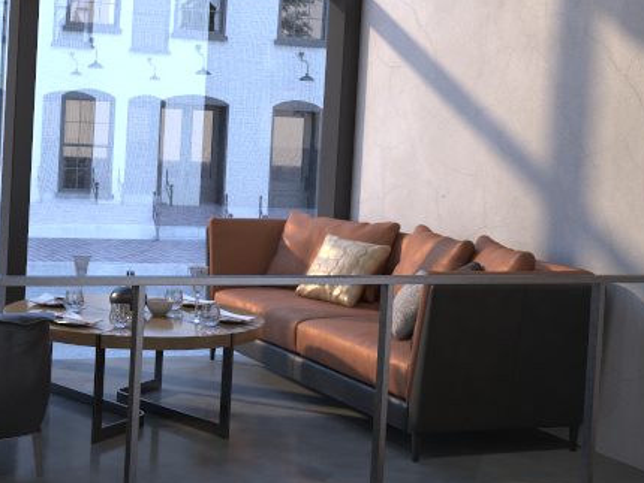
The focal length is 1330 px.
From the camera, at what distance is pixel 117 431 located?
525 centimetres

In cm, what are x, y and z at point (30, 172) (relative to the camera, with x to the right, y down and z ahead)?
(-145, -34, 652)

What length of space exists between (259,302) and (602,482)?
1.97m

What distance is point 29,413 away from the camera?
4522 millimetres

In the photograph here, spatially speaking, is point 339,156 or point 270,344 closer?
point 270,344

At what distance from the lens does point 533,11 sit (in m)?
5.91

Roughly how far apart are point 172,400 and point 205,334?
0.85 m

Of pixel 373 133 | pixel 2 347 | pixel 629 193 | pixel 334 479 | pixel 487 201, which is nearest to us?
pixel 2 347

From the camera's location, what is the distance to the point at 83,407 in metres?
5.70

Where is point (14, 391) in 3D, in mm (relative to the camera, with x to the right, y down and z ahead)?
(-1036, 504, 4451)

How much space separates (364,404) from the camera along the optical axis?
5.46 m

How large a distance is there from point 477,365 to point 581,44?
1.46 metres

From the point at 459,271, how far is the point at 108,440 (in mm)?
1505

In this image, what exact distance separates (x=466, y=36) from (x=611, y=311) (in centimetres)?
162

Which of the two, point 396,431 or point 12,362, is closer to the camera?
point 12,362

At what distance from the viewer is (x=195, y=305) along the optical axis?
18.0ft

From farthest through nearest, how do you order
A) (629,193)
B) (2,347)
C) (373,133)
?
(373,133) > (629,193) > (2,347)

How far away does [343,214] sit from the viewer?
24.2ft

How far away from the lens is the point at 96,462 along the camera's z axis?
15.9 ft

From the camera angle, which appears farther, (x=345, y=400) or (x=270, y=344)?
(x=270, y=344)

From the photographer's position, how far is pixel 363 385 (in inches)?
216

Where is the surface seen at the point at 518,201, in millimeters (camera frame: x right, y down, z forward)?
(876, -184, 6008)

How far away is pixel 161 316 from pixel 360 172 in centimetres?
205
